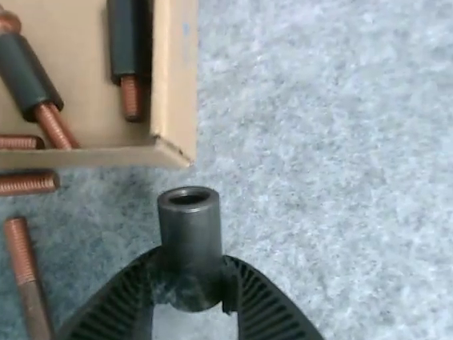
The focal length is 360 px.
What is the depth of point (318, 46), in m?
0.15
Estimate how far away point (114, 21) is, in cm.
14.9
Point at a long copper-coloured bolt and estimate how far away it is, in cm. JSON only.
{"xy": [40, 330], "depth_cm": 15.4}
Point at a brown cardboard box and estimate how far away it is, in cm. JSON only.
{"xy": [65, 30], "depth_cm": 16.7}
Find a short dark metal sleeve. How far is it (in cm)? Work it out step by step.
Pixel: (27, 82)
Opposite edges: (6, 86), (42, 66)
Size in the image = √((42 - 6)² + (86 - 66)²) = 41 px
Actual size ≈ 1.7 cm
Distance from the camera = focal length × actual size / size in the image = 360 × 1.7 / 41 = 14.9 cm
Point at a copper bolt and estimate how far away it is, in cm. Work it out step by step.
Pixel: (130, 86)
Opposite edges: (131, 75), (131, 122)
Size in the image = 122 - 75 = 47 px
Actual size ≈ 1.9 cm
Distance from the camera = focal length × actual size / size in the image = 360 × 1.9 / 47 = 14.6 cm
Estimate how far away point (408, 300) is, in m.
0.14
